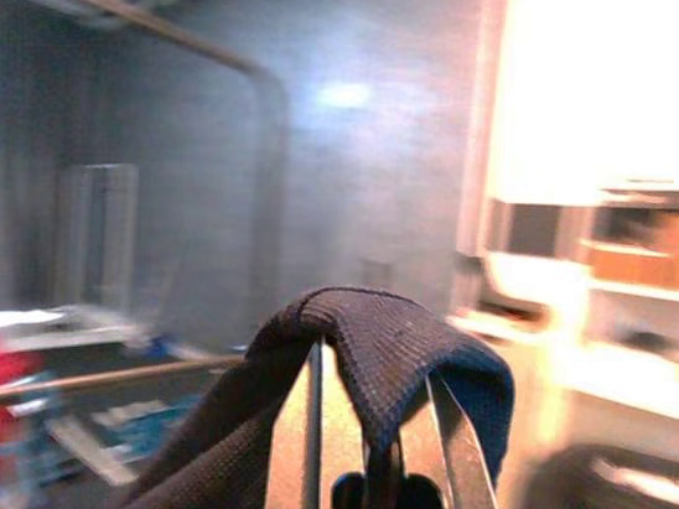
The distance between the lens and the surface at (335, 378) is 8 centimeters.
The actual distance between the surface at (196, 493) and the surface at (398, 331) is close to 5 centimeters.
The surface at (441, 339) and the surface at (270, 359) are 4 centimeters apart.
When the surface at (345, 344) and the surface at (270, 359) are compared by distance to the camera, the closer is the surface at (345, 344).
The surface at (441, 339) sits 9 centimeters from the camera.
